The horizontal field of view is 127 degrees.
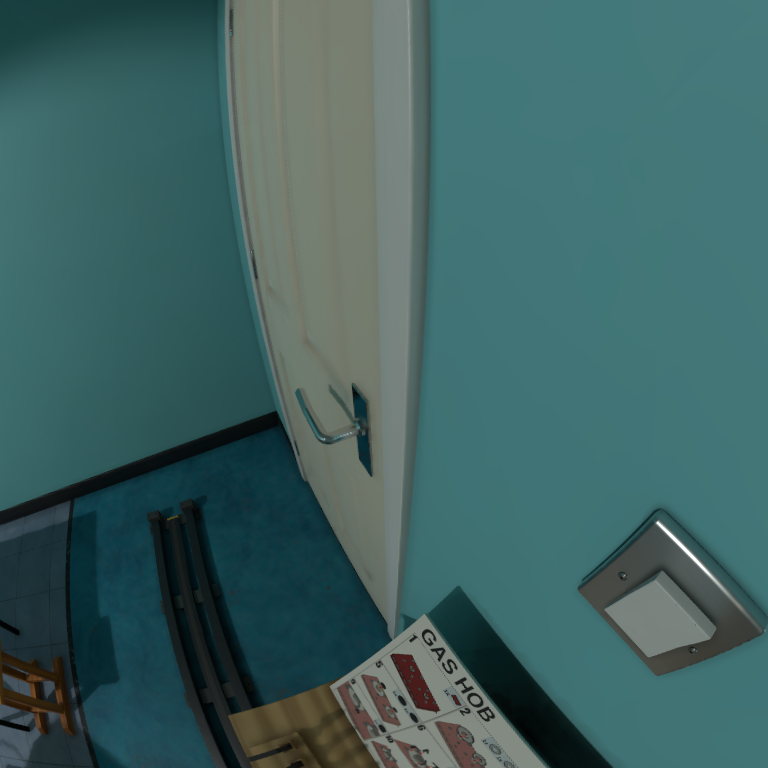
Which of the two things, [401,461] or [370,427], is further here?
[370,427]

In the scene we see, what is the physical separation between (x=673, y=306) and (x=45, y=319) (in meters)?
1.749

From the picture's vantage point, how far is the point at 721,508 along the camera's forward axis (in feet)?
0.267

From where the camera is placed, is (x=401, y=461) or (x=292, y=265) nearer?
(x=401, y=461)

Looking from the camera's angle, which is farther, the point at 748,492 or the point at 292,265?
the point at 292,265

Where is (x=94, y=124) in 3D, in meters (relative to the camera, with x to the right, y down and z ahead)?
(-1.046, -0.937, 0.670)

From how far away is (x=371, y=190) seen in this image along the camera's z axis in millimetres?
244

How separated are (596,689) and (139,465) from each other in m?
2.039

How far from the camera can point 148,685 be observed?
0.732 metres

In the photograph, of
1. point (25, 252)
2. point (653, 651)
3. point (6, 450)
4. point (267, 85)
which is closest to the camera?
point (653, 651)

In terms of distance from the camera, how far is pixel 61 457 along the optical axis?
4.045 feet

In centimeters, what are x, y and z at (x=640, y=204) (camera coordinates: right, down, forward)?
(8.9, -6.2, 8.5)

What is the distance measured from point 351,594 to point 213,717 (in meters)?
0.754

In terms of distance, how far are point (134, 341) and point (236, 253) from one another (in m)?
0.596

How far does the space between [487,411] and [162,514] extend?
1.763 m

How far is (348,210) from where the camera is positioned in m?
0.291

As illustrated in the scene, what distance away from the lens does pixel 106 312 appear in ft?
3.581

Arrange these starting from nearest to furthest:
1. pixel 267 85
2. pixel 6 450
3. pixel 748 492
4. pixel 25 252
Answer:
pixel 748 492 → pixel 267 85 → pixel 25 252 → pixel 6 450

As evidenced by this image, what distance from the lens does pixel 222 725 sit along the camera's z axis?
667 millimetres

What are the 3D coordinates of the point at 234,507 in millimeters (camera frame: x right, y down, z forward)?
(-703, 581, 1451)

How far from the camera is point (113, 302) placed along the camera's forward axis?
1.090 meters

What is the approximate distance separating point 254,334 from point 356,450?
1.191 m

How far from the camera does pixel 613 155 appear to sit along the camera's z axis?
85 mm
